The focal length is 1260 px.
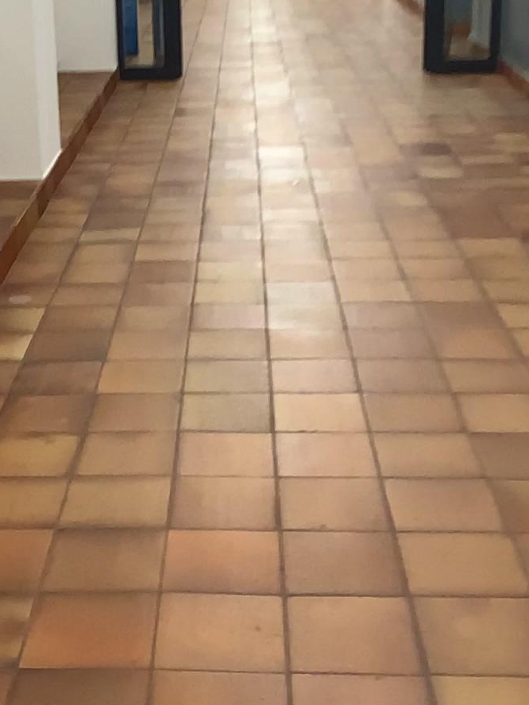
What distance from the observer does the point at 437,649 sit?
244 cm

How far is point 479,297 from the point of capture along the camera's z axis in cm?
425

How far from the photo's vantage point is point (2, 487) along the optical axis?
9.88ft

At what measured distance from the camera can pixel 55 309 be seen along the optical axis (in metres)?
4.13

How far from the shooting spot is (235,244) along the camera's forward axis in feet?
15.7

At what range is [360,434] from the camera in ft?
10.8

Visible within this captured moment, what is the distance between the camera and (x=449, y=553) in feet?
9.01

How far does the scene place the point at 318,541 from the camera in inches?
110

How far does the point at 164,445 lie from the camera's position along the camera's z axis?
10.6 ft
